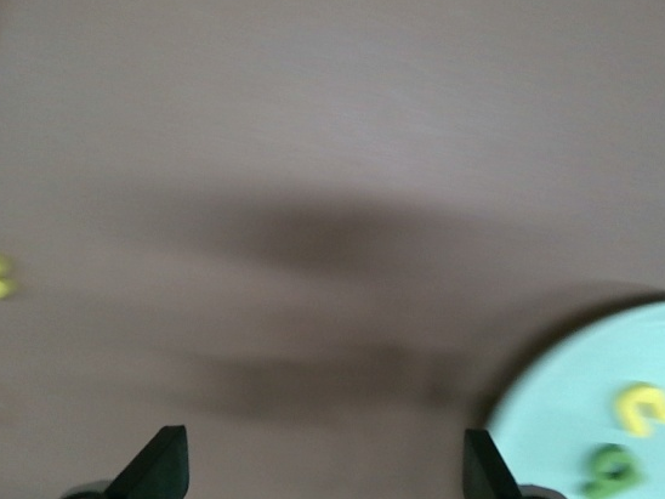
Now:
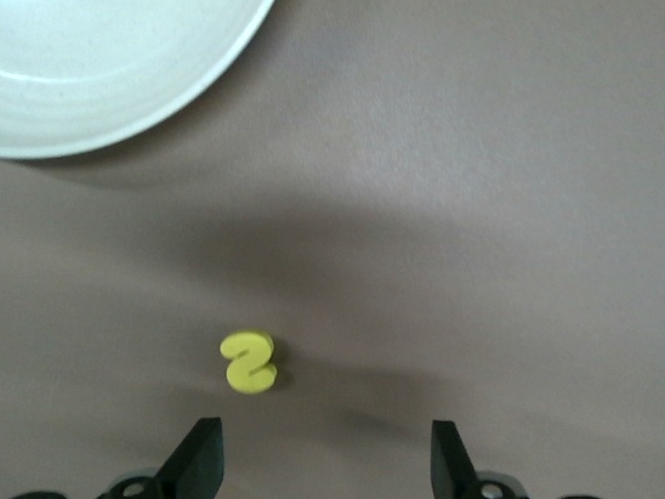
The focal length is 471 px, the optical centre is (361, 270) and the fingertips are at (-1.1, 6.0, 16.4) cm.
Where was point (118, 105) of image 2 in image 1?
out of view
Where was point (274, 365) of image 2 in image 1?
[10, 281]
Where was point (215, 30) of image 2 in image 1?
out of view
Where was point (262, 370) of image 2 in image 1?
out of view
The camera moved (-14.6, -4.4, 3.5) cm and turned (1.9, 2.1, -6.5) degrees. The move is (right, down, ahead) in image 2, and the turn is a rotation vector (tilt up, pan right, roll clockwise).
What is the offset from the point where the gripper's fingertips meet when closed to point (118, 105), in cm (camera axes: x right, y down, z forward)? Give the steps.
Match in image 1: out of view, so can't triangulate
Estimated depth ≈ 16.9 cm
Right of the camera = (x - centre x) × depth / focal length = (118 - 361) × 16.9 / 471 = -8.7 cm
Down from the camera = (y - centre y) × depth / focal length = (105 - 270) × 16.9 / 471 = -5.9 cm
Offset = (right, down, depth) - fingertips = (-8.7, -5.9, 16.9) - (-1.1, 6.0, 16.4) = (-7.6, -11.9, 0.5) cm
If I closed now, would that point be between the fingertips? no
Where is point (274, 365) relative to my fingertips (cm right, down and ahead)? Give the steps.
Match in image 1: (10, 281)
Lens distortion: small
Corrected for the turn = (10, 281) rotated by (-1.9, -2.1, 6.5) degrees = (-17, 255)
Shift in x = -17 - 274 = -291 px
Pixels from centre = -17 - 361 = -378 px
Depth = (focal length × move right - pixels from centre × move ahead) / shift = (471 × (-14.6) - (-378) × 3.5) / (-291) = (-6876.6 - (-1323)) / (-291) = -5553.6 / (-291) = 19.1 cm
Right of the camera = (x - centre x) × depth / focal length = (274 - 361) × 19.1 / 471 = -3.5 cm
Down from the camera = (y - centre y) × depth / focal length = (365 - 270) × 19.1 / 471 = 3.9 cm
Offset = (right, down, depth) - fingertips = (-3.5, 3.9, 19.1) - (-1.1, 6.0, 16.4) = (-2.4, -2.1, 2.7) cm
If I closed now, would that point be between the fingertips? no
